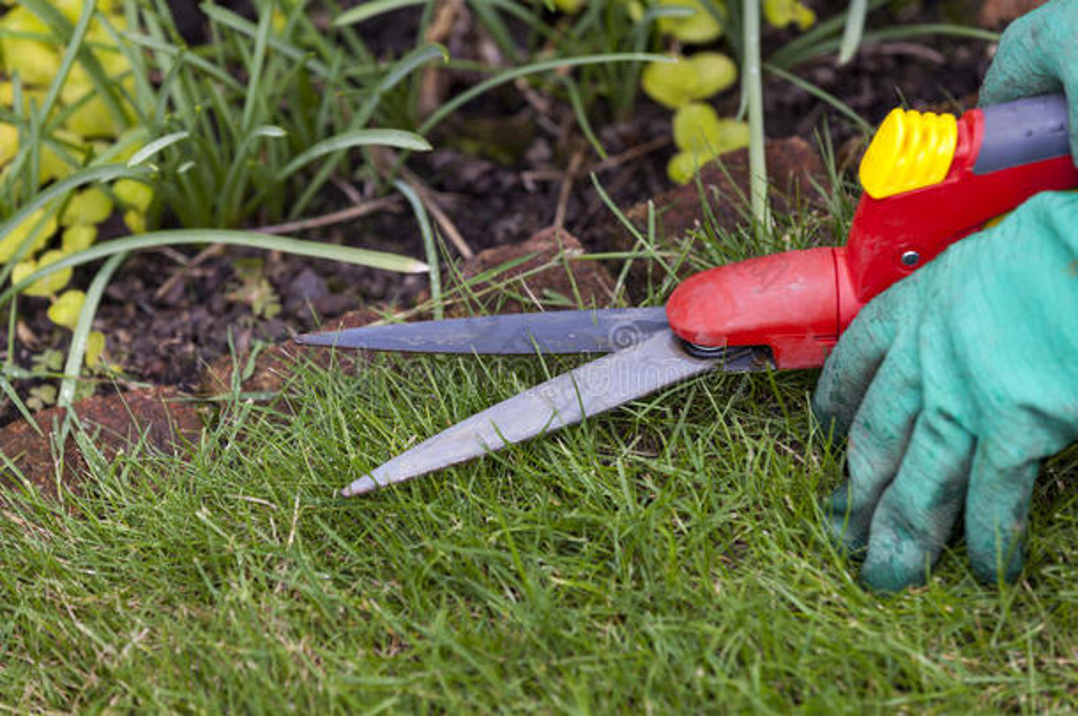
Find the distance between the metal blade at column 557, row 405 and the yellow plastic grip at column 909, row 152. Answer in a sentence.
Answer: I'd say 14.6 centimeters.
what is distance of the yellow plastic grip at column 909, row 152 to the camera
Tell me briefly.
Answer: 50.8 centimeters, roughly.
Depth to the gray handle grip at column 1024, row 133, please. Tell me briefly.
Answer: 51.1 centimeters or so.
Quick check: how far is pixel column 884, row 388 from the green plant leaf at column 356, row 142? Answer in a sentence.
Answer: I get 25.2 centimeters.
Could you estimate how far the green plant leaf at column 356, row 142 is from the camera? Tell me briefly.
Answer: Maybe 66.4 centimeters.
